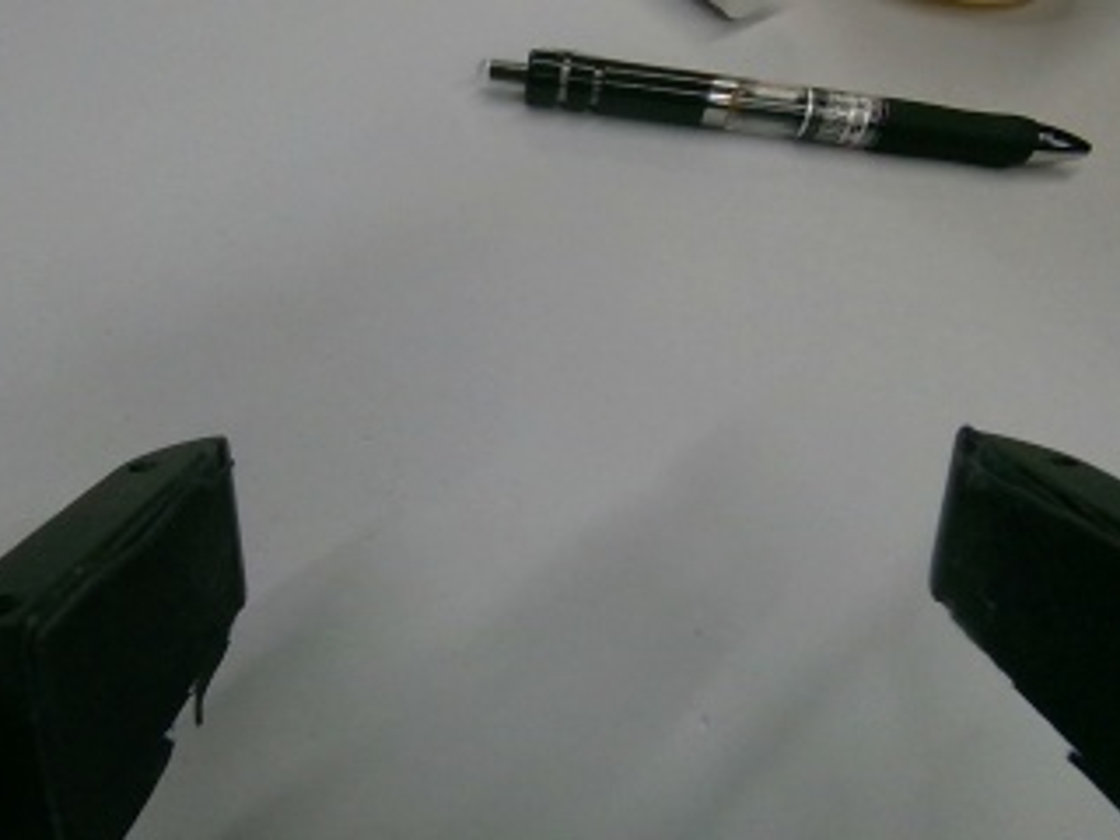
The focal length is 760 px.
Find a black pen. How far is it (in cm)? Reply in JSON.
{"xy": [789, 110], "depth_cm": 18.2}
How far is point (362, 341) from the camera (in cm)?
14.5
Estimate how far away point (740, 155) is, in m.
0.182
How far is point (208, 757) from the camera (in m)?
0.106
